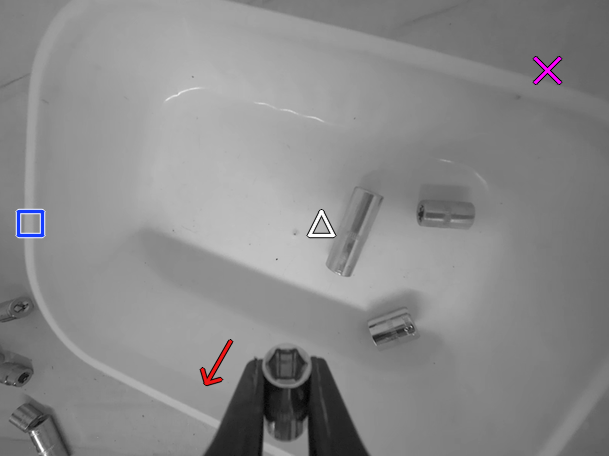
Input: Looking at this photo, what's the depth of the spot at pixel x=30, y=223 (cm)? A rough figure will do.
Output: 12 centimeters.
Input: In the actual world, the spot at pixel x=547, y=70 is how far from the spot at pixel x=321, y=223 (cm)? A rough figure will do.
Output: 13 centimeters.
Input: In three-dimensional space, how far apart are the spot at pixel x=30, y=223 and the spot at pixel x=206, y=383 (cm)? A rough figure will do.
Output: 12 centimeters.
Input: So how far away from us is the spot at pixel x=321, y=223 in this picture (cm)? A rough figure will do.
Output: 16 centimeters.
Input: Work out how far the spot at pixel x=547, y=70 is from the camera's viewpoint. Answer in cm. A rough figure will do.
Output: 13 centimeters.
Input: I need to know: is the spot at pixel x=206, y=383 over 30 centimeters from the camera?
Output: No.
